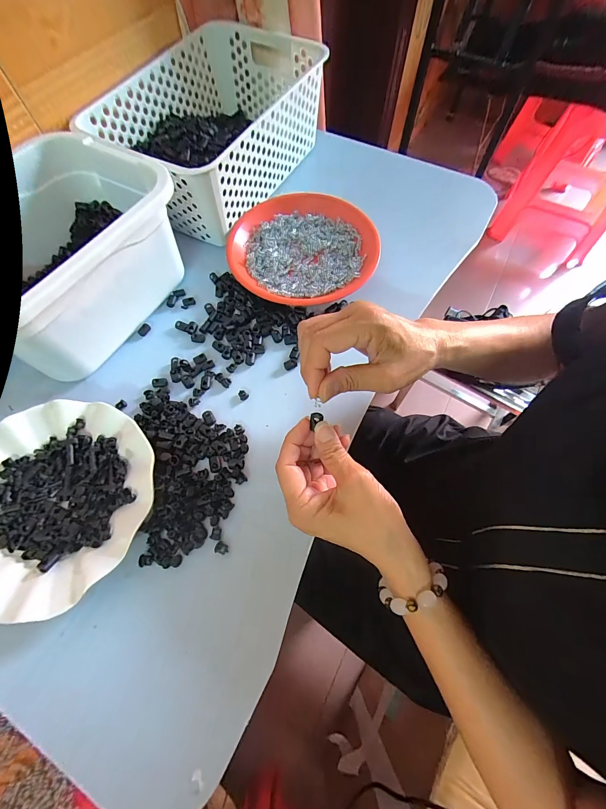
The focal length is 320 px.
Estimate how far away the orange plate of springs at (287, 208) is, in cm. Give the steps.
Opposite edges: (225, 249), (380, 249)
Real size ≈ 21.0 cm
Size in the image = 380 − 225 = 155 px
Distance from the camera = focal length × real size ÷ size in the image = 320 × 21.0 ÷ 155 = 43.4 cm
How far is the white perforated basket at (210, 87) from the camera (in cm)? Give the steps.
Opposite edges: (326, 46), (167, 213)
Real size ≈ 32.9 cm
Size in the image = √((326 − 167)² + (213 − 46)²) = 231 px
Distance from the camera = focal length × real size ÷ size in the image = 320 × 32.9 ÷ 231 = 45.6 cm
